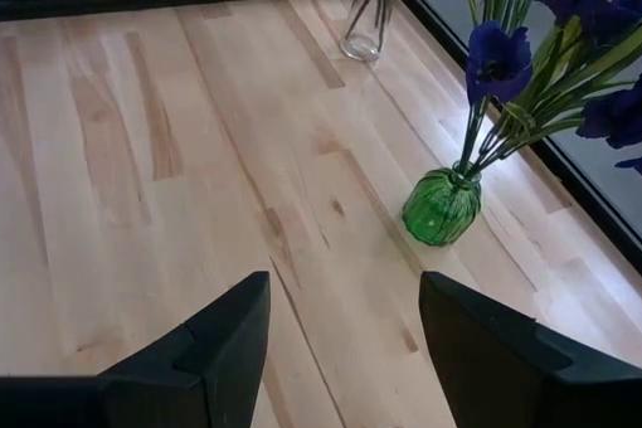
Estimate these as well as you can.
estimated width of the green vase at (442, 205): 6.1 cm.
